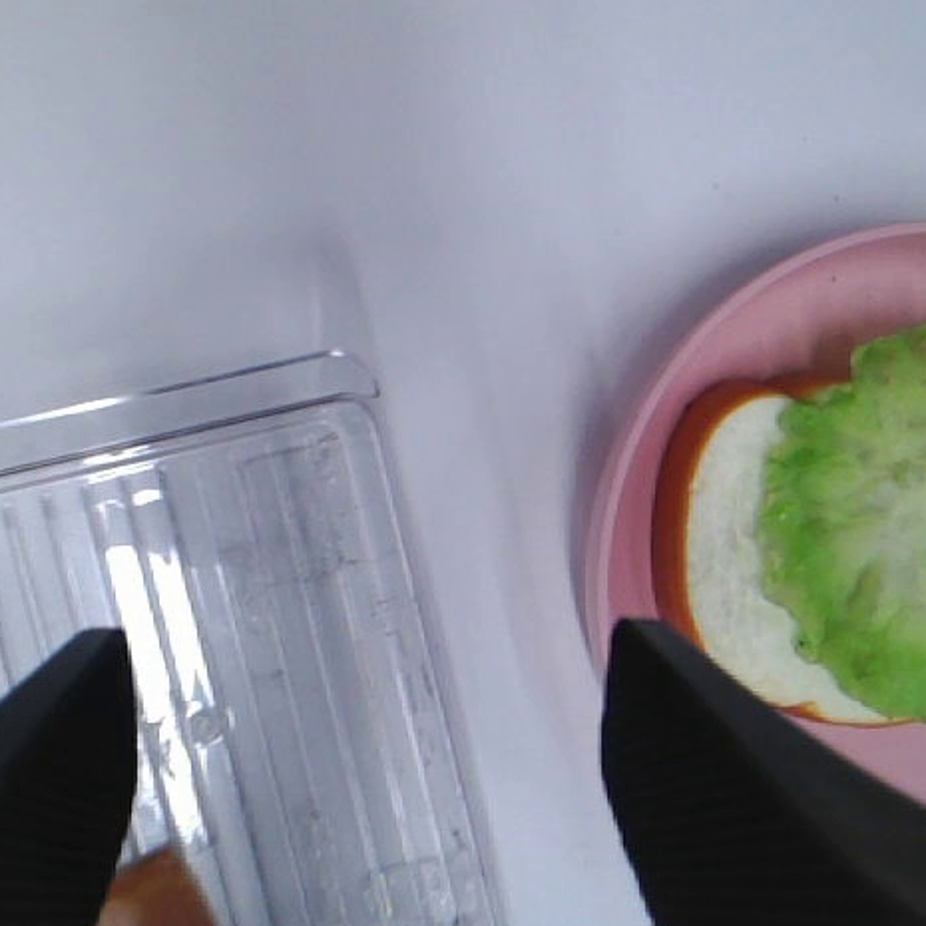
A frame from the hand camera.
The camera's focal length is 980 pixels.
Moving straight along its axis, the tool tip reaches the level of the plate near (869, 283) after 7.4 in.
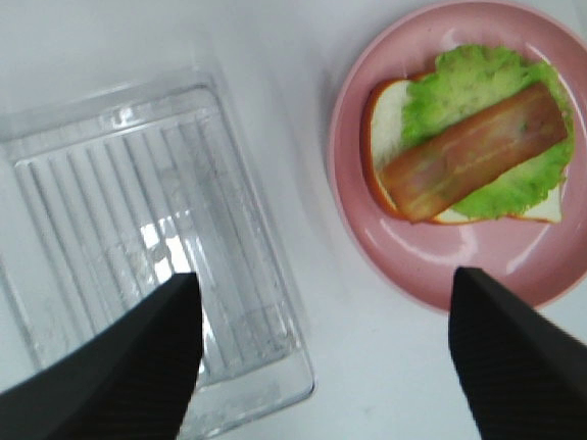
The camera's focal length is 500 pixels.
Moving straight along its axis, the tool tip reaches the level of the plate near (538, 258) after 8.1 in.
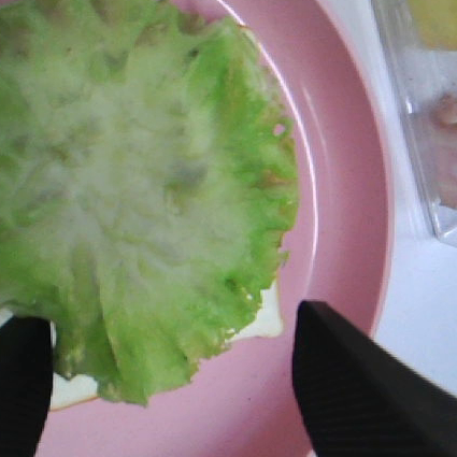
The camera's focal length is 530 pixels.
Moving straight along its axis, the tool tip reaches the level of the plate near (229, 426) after 2.1 in.
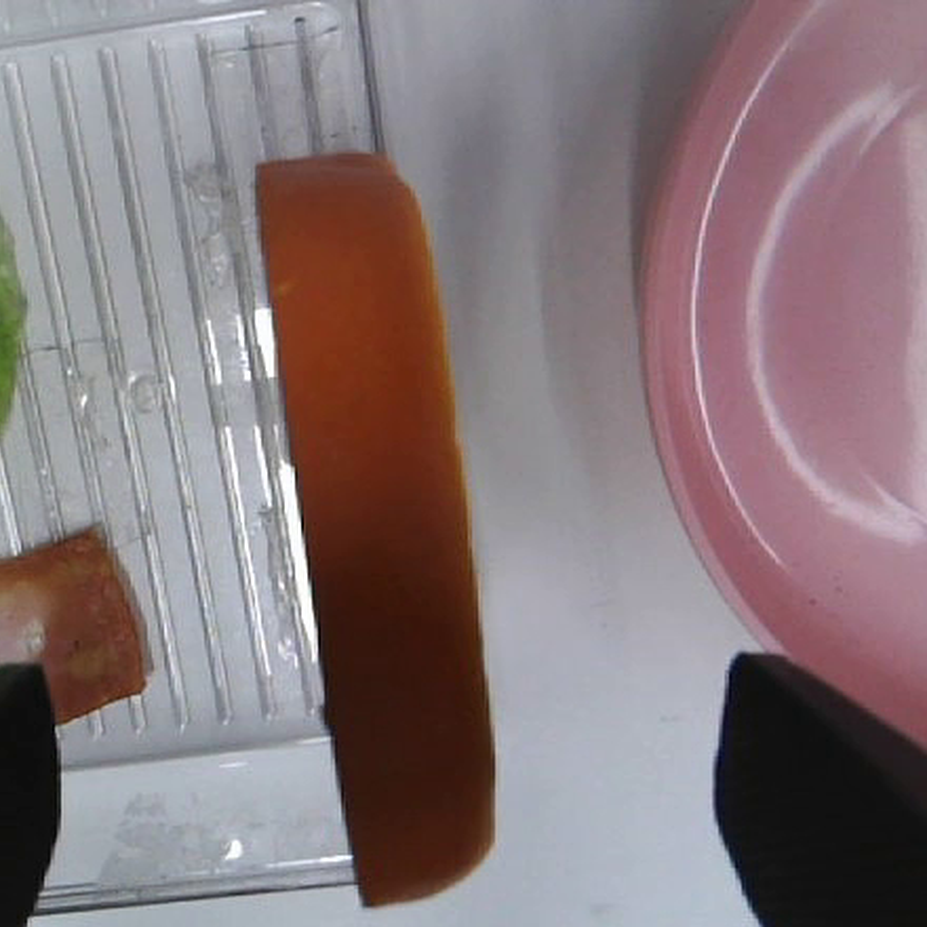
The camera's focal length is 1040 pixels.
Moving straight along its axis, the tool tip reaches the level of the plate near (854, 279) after 5.0 in.
